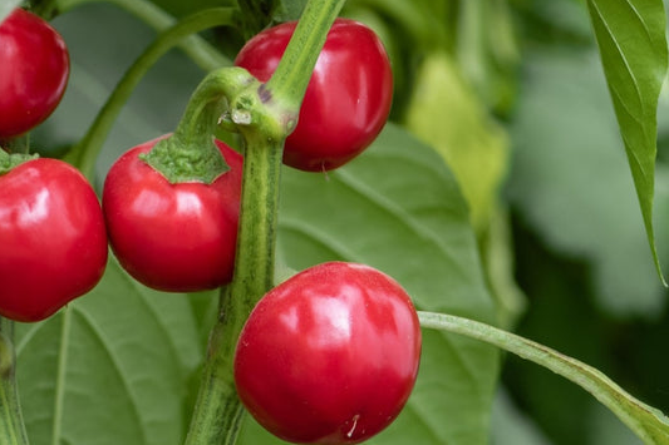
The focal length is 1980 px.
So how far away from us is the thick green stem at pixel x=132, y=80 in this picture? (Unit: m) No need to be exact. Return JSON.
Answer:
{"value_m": 0.35}
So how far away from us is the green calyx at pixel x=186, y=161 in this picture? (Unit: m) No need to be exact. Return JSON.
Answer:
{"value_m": 0.29}
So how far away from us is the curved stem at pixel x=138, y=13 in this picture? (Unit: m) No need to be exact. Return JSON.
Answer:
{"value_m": 0.39}
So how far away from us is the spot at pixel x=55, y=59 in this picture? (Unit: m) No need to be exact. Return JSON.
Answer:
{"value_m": 0.31}
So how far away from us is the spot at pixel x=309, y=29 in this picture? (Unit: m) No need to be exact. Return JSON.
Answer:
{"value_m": 0.27}
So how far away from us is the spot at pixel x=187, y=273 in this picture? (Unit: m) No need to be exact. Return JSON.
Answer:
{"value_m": 0.29}
